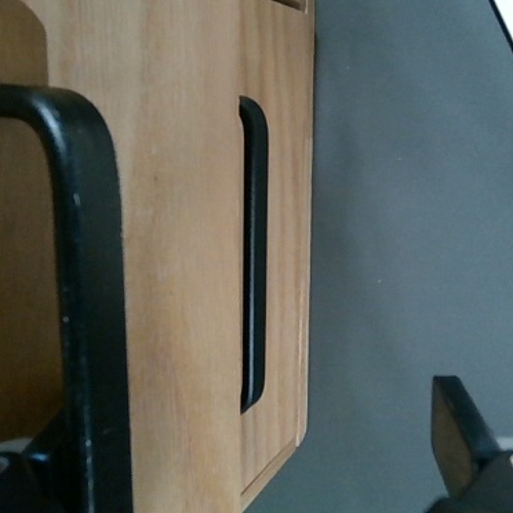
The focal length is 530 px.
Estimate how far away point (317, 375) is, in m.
0.418
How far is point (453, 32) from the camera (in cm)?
33.3
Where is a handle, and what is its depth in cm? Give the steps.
Position in the image: (251, 115)
Opposite edges: (253, 99), (256, 401)
Apparent span = √((256 - 253)² + (401 - 99)²) = 302 px
Physical span ≈ 15.7 cm
Depth = focal length × physical span / apparent span = 530 × 15.7 / 302 = 27.6 cm
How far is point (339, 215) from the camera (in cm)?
38.9
